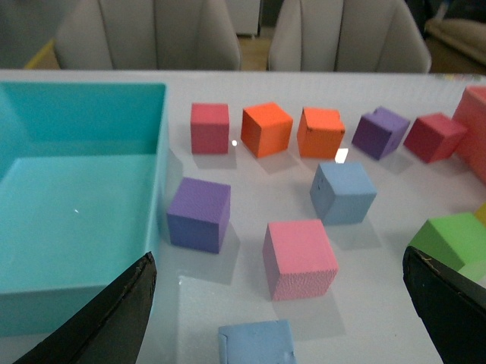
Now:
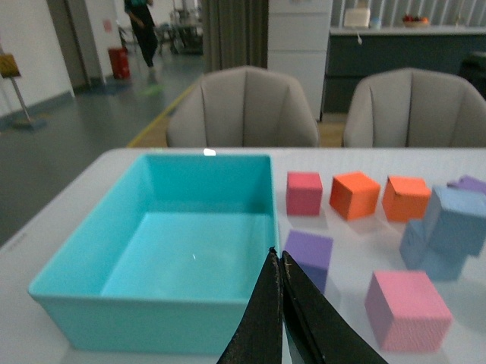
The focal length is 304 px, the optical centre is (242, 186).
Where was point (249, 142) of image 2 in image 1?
[164, 63]
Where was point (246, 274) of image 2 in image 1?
[137, 228]
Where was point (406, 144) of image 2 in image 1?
[335, 64]
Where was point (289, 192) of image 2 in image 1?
[193, 128]
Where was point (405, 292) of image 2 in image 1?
[297, 244]
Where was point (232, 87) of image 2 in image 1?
out of view
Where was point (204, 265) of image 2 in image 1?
[88, 220]
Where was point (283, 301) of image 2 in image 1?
on the gripper
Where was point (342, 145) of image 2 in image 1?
[267, 66]
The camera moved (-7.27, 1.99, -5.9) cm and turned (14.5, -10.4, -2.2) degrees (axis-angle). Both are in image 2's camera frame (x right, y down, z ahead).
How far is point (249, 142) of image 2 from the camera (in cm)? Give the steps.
Same point in image 1: (164, 63)
Lens distortion: small
Without the rotation = (164, 63) rotated by (-14.5, 10.4, 2.2) degrees = (227, 146)
Shift in x = 227 − 249 = -22 px
Pixels from centre = 227 − 242 = -15 px
Depth = (focal length × move right − pixels from centre × move ahead) / shift = (304 × (-7.27) − (-15) × (-5.9)) / (-22) = (-2210.08 − 88.5) / (-22) = -2298.58 / (-22) = 104.5 cm
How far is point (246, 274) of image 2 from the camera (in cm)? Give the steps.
Same point in image 1: (137, 228)
Lens distortion: small
Without the rotation = (137, 228) rotated by (-14.5, 10.4, 2.2) degrees = (188, 304)
Shift in x = 188 − 246 = -58 px
Pixels from centre = 188 − 242 = -54 px
Depth = (focal length × move right − pixels from centre × move ahead) / shift = (304 × (-7.27) − (-54) × (-5.9)) / (-58) = (-2210.08 − 318.6) / (-58) = -2528.68 / (-58) = 43.6 cm
